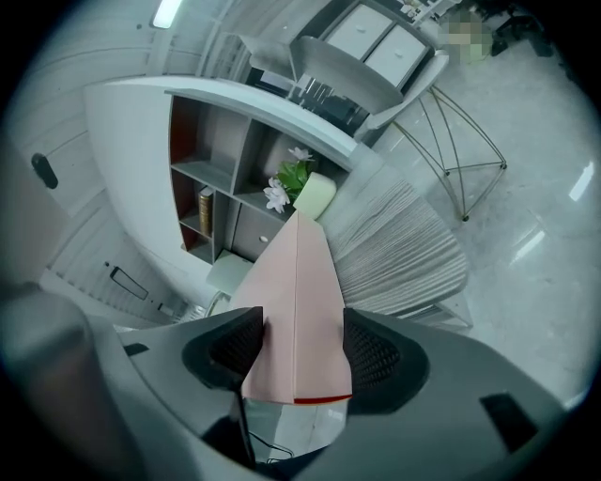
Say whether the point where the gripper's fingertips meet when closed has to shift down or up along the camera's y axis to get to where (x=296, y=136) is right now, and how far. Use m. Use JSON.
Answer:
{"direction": "up", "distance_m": 0.282}

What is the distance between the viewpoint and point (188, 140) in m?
0.383

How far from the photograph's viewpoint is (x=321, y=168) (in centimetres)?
43.6

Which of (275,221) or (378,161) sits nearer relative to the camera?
(378,161)

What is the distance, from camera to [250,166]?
433mm

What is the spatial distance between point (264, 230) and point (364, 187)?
1.838ft

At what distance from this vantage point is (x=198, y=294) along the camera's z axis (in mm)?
2255

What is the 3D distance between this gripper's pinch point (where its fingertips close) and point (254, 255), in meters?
0.832

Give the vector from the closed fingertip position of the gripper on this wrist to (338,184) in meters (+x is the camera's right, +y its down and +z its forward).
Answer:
(0.109, -0.198, 0.253)

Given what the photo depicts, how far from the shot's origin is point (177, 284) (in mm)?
2217

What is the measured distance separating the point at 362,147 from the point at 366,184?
0.624 ft

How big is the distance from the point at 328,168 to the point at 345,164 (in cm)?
13.2

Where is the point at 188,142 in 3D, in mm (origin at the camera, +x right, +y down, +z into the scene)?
(-424, -364, 389)

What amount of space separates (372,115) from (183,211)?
1054 mm

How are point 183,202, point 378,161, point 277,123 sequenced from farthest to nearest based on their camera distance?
point 183,202 > point 277,123 > point 378,161

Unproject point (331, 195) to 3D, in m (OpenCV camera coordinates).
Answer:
(0.077, -0.108, 0.345)

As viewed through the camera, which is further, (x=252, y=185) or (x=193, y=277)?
(x=193, y=277)

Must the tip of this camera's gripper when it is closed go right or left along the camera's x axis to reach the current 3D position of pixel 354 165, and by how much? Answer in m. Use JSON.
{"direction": "right", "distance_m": 0.140}

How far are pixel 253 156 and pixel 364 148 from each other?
0.331m

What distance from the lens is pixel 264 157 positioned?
0.438 metres

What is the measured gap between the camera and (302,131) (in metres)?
0.327

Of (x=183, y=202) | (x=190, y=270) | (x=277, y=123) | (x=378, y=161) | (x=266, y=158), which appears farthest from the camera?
(x=190, y=270)

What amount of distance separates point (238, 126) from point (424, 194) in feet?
3.870

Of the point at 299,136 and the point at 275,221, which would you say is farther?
the point at 275,221

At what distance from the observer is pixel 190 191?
1.846ft

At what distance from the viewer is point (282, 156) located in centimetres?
42.8

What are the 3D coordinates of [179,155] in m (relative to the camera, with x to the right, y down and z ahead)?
(-0.453, -0.312, 0.389)
